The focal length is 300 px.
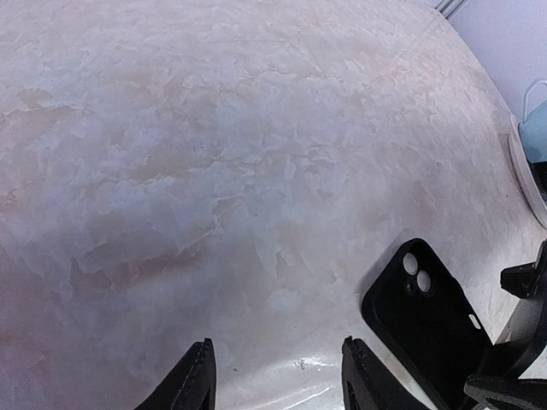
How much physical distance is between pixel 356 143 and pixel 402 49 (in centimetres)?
19.9

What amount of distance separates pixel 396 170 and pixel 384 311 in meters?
0.112

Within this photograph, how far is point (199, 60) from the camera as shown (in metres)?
0.197

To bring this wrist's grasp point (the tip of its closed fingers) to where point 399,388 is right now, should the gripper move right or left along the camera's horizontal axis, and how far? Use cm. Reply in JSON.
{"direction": "right", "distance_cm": 3.0}

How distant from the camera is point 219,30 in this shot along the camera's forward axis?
216 mm

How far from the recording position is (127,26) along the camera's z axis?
18.7 cm

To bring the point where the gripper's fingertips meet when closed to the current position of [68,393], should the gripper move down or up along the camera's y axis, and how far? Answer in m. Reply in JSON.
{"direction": "down", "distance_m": 0.040}

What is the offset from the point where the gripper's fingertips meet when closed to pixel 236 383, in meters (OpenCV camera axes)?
(-0.020, 0.039, 0.040)

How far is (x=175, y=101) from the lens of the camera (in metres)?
0.178

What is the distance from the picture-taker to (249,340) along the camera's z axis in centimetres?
14.5

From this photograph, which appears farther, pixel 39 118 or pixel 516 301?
pixel 516 301

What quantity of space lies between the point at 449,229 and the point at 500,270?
9.2 cm

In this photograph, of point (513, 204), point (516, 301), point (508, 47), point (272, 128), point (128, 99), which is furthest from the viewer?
point (508, 47)

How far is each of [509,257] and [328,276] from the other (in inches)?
9.45

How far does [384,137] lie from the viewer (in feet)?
0.772

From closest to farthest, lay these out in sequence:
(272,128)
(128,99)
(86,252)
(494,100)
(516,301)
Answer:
(86,252)
(128,99)
(272,128)
(516,301)
(494,100)

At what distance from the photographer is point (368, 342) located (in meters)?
0.166

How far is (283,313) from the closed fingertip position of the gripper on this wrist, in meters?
0.062

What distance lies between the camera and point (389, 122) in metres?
0.246

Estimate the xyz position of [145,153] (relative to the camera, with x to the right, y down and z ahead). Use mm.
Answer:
(-73, -30, 160)

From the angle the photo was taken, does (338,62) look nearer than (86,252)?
No

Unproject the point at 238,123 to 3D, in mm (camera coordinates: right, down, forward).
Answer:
(-23, -53, 189)

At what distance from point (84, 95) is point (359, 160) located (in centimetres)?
19.6

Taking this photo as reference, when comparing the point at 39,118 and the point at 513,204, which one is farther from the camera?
the point at 513,204

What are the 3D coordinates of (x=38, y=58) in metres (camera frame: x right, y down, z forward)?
(-0.169, -0.106, 0.152)

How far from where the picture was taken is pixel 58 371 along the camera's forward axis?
10.4cm

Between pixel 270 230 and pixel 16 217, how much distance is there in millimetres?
145
